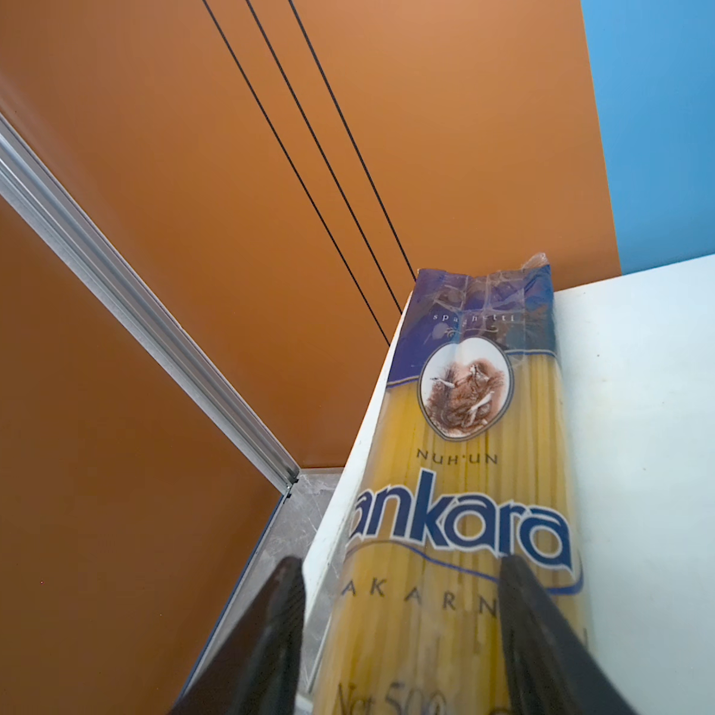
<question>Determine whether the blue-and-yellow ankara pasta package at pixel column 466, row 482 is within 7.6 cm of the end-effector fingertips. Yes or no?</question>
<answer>Yes</answer>
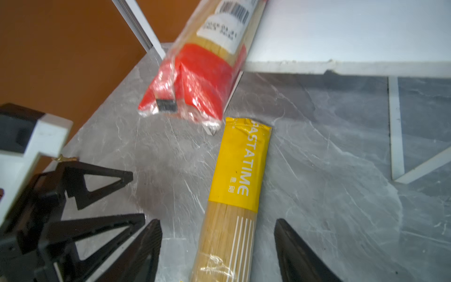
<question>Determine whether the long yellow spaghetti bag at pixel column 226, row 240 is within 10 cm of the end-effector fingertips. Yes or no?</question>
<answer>No</answer>
